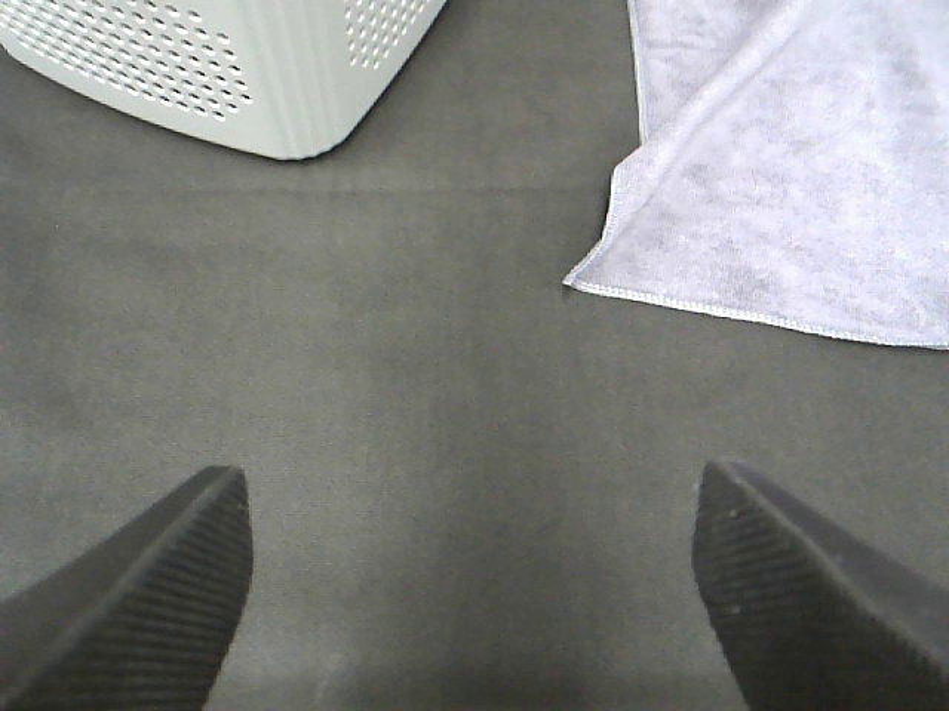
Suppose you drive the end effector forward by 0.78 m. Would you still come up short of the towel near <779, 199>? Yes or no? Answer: no
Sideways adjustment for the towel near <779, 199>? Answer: Roughly 0.184 m right.
